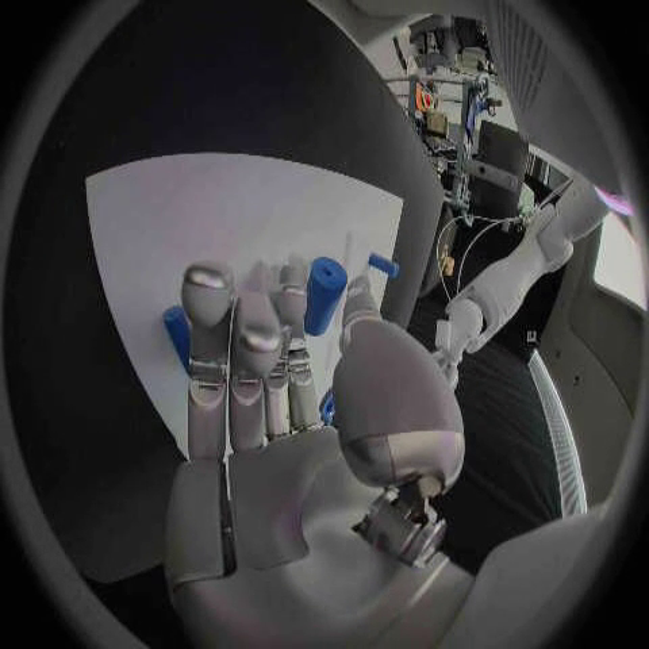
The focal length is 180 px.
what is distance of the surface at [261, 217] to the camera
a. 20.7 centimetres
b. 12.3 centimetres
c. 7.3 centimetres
b.
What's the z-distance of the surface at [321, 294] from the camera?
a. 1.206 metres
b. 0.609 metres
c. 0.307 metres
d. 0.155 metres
d.
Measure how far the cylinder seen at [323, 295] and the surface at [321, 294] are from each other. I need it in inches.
0.1 inches.
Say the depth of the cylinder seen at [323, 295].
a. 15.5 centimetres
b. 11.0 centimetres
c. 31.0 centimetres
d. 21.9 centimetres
a.
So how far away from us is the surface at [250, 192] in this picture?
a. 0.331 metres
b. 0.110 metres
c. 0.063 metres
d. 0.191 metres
b.
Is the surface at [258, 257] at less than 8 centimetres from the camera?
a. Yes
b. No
b.
